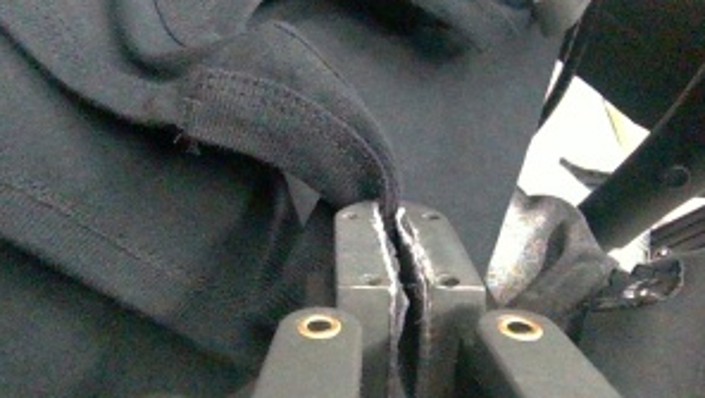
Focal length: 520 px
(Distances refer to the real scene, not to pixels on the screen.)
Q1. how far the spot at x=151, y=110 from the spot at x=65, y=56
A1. 3.2 cm.

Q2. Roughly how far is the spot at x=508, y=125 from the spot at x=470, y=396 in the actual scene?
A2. 18.4 cm.

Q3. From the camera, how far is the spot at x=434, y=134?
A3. 21.1 cm.

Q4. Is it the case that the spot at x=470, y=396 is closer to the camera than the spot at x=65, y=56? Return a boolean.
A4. True

